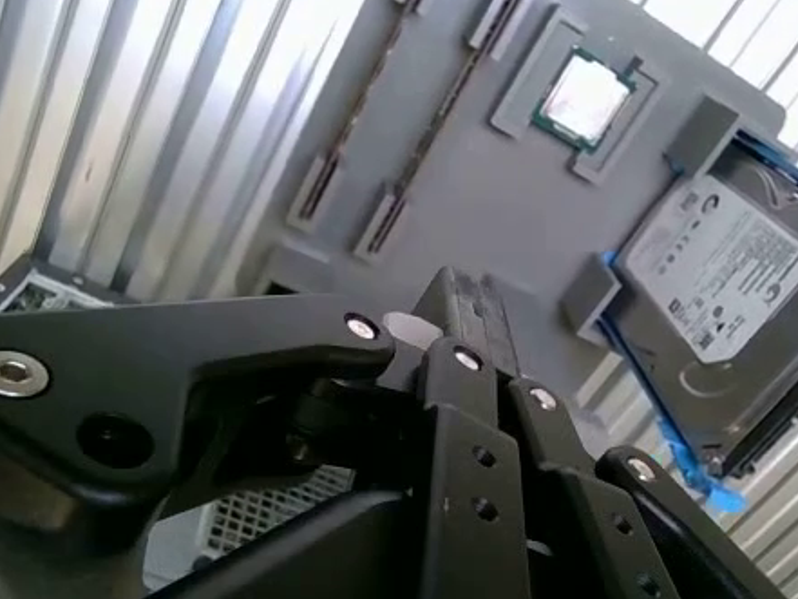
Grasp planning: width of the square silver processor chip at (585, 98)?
Roughly 1.3 in.

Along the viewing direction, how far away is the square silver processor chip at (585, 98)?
Depth: 12.8 in.

